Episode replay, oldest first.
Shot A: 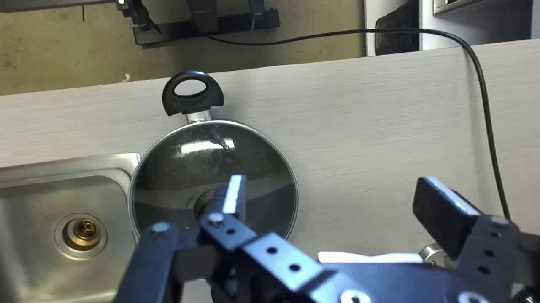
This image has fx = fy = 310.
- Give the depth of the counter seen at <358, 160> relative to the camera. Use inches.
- 22.5 in.
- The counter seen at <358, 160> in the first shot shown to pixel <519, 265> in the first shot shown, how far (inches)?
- 18.3 in.
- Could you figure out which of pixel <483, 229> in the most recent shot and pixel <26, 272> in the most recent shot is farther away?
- Pixel <26, 272> in the most recent shot.
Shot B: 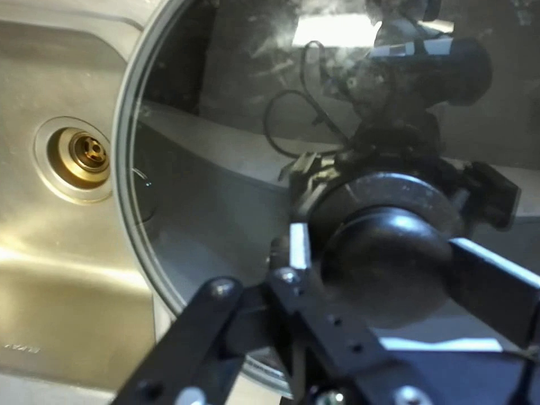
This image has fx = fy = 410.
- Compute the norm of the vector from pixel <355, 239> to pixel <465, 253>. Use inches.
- 1.5 in.
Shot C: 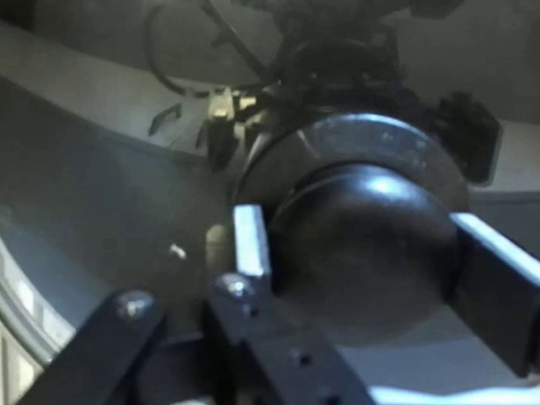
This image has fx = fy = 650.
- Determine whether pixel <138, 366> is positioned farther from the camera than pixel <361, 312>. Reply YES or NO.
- NO.
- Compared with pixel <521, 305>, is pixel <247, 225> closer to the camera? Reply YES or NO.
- NO.
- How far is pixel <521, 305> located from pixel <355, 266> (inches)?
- 1.5 in.
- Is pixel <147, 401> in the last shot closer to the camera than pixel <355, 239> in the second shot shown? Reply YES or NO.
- YES.
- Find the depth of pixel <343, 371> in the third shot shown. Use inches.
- 3.8 in.
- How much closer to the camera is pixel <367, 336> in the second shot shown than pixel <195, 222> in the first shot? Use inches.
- 15.5 in.
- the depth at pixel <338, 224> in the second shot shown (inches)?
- 6.5 in.
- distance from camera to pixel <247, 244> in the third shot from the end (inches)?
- 3.7 in.
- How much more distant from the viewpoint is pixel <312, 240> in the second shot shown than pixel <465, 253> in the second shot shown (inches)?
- 1.2 in.
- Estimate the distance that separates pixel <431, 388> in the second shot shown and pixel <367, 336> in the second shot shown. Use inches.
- 0.8 in.
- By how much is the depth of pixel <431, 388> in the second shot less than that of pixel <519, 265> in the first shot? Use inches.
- 1.6 in.
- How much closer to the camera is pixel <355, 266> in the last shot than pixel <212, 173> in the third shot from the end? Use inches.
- 12.4 in.
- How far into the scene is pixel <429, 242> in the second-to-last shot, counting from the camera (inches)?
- 5.8 in.
